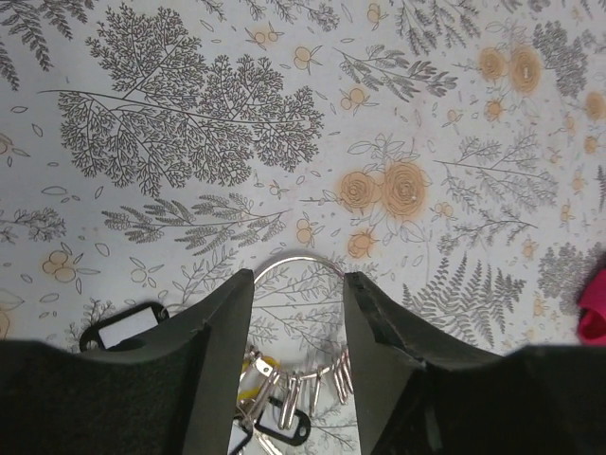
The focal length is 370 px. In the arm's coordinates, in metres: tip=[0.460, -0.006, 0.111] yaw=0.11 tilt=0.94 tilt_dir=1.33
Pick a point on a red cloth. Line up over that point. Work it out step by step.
Red cloth: pixel (592, 324)
Going straight down, the gripper lands at: (236, 259)
Error right in the image ≈ 0.359 m
Error up in the image ≈ -0.079 m
Image right, in the arm's axes = (cos(yaw), sin(yaw)) = (cos(0.11), sin(0.11)) = (0.994, 0.110)
Image up, in the arm's axes = (-sin(yaw), cos(yaw)) = (-0.110, 0.994)
Move = error right × image right + error up × image up = 0.359 × (0.994, 0.110) + (-0.079) × (-0.110, 0.994) = (0.366, -0.039) m
New position = tip + move = (0.460, -0.006) + (0.366, -0.039) = (0.826, -0.045) m
Length of the move = √(0.366² + (-0.039)²) = 0.368 m
Lined up before moving (within 0.02 m)? 0.368 ≥ 0.02, so no
